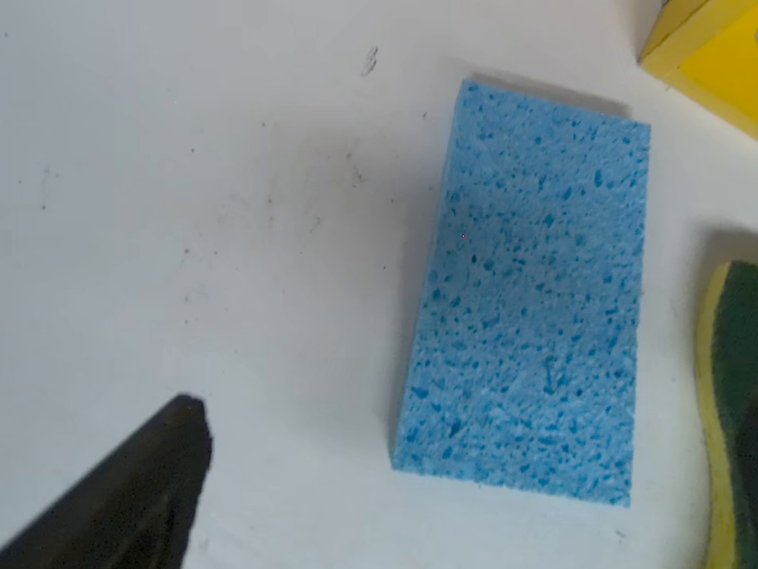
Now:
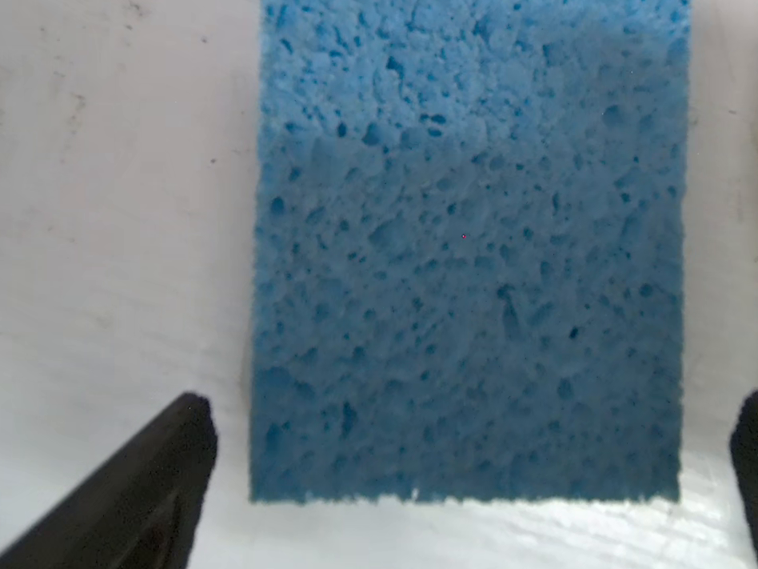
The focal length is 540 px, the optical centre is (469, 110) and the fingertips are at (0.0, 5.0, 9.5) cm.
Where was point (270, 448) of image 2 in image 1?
[410, 438]
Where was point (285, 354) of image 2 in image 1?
[427, 379]
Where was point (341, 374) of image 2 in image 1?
[455, 397]
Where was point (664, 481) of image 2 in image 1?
[621, 494]
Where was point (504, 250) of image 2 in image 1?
[548, 339]
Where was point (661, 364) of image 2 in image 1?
[623, 419]
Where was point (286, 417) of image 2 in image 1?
[421, 420]
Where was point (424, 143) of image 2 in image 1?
[514, 274]
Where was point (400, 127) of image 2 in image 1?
[503, 263]
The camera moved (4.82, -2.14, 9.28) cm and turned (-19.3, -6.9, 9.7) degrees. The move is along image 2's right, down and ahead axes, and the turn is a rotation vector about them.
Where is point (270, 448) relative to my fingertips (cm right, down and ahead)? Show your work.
Match in image 1: (410, 438)
Lens distortion: small
Without the rotation = (410, 438) rotated by (19.3, 6.9, -9.7) degrees = (514, 224)
Parallax in x = 514 − 270 = 244 px
Pixels from centre = 514 − 469 = 45 px
Depth = (focal length × move right − pixels from centre × move ahead) / parallax = (540 × 4.82 − 45 × 9.28) / 244 = (2602.8 − 417.6) / 244 = 2185.2 / 244 = 9.0 cm
Right of the camera ≈ -3.3 cm
Down from the camera ≈ 5.2 cm
From the fingertips = (right, down, depth) − fingertips = (-3.3, 5.2, 9.0) − (0.0, 5.0, 9.5) = (-3.3, 0.2, -0.5) cm
Would the fingertips close on that exact spot? maybe
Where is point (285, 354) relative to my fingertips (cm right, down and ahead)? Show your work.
Match in image 1: (427, 379)
Lens distortion: small
Without the rotation = (427, 379) rotated by (19.3, 6.9, -9.7) degrees = (520, 177)
Parallax in x = 520 − 285 = 235 px
Pixels from centre = 520 − 469 = 51 px
Depth = (focal length × move right − pixels from centre × move ahead) / parallax = (540 × 4.82 − 51 × 9.28) / 235 = (2602.8 − 473.28) / 235 = 2129.52 / 235 = 9.1 cm
Right of the camera ≈ -3.1 cm
Down from the camera ≈ 3.8 cm
From the fingertips = (right, down, depth) − fingertips = (-3.1, 3.8, 9.1) − (0.0, 5.0, 9.5) = (-3.1, -1.2, -0.4) cm
Would the fingertips close on that exact spot? maybe
